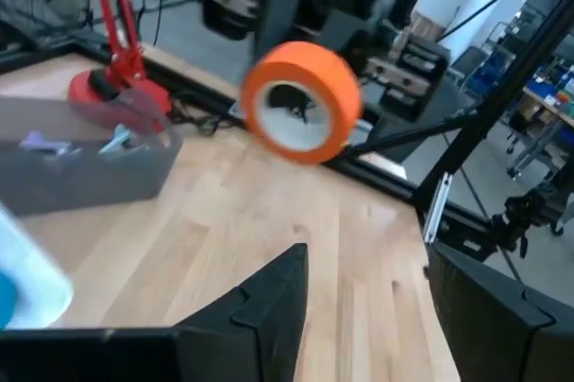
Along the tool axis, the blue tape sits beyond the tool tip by 5 inches.
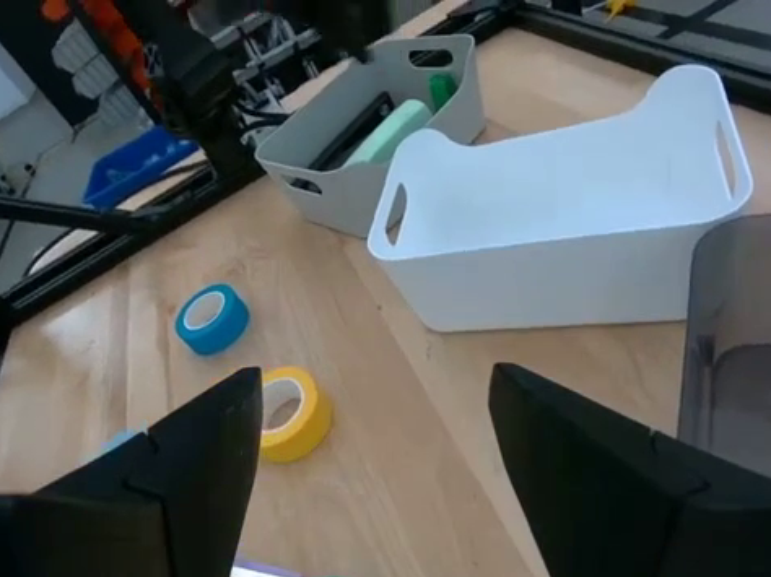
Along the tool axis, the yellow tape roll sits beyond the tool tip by 7 inches.
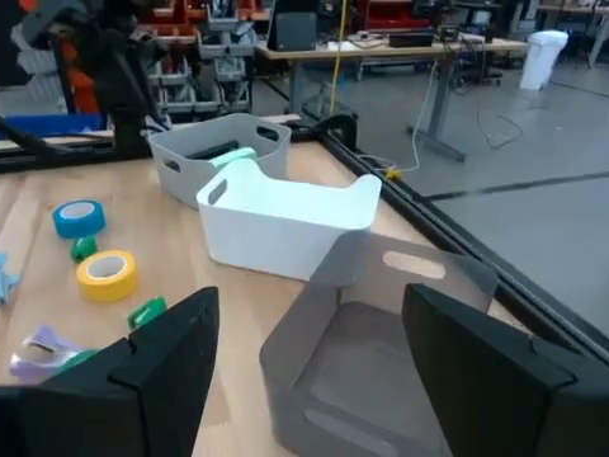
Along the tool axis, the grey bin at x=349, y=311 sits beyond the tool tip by 10 inches.
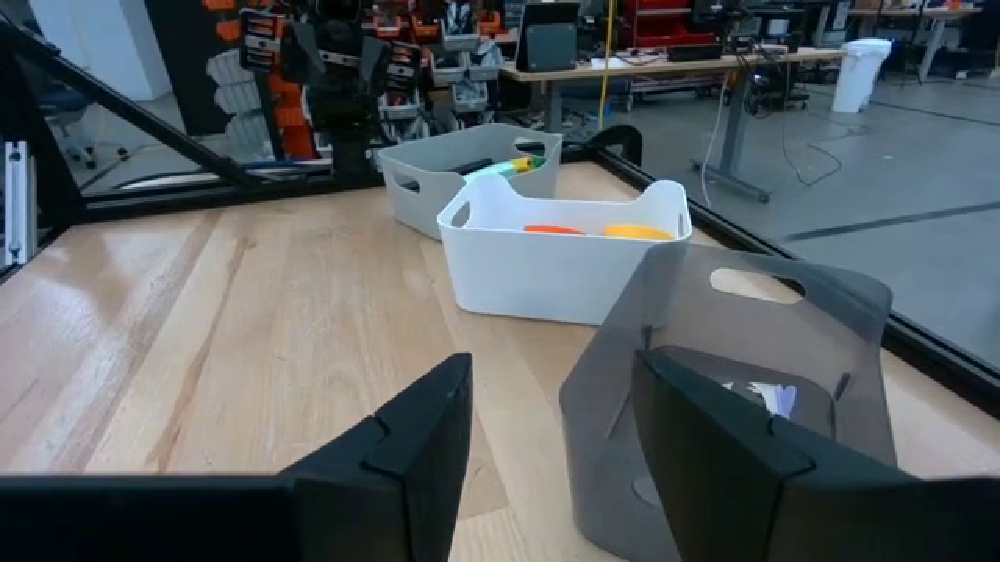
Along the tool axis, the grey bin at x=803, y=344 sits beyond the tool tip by 8 inches.
